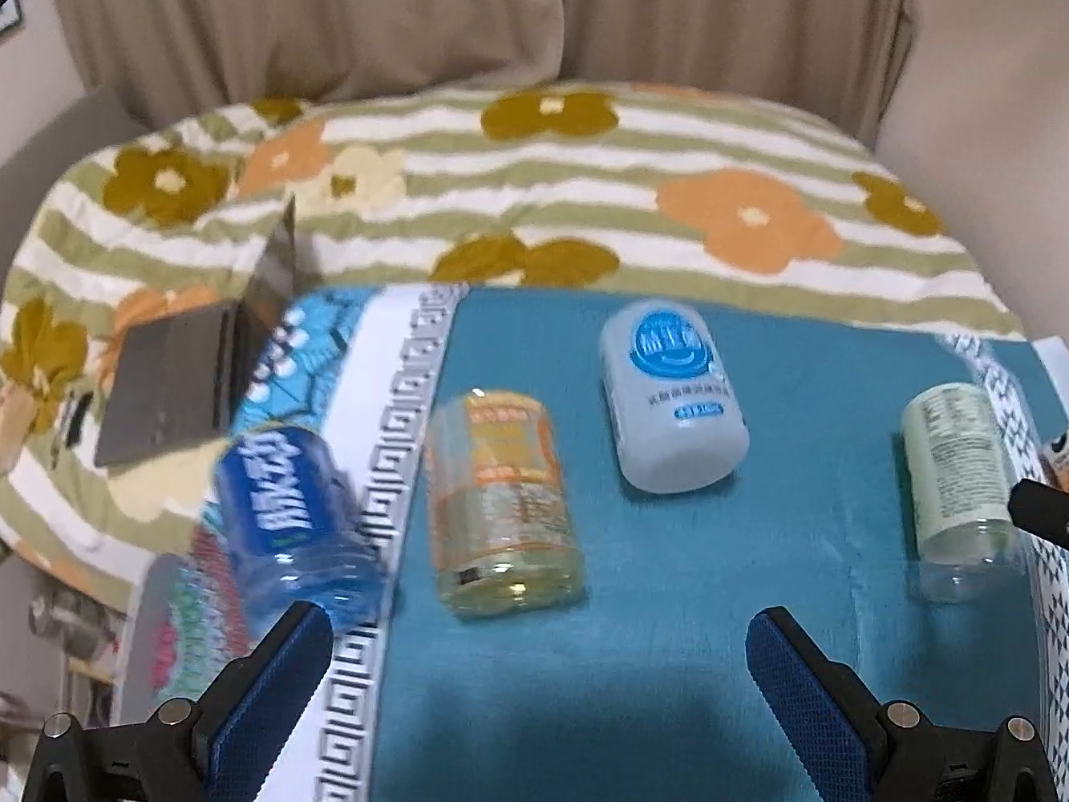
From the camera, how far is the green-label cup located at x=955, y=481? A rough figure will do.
Around 18 centimetres
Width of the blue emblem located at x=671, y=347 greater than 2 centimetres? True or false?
True
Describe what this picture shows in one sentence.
Two black gripper fingers with blue pads reach toward several plastic bottles lying on a teal patterned cloth, with a striped floral fabric and beige curtains behind them.
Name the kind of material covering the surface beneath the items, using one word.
Cloth
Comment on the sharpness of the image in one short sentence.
The image is somewhat blurry, so the small text on the labels is hard to read.
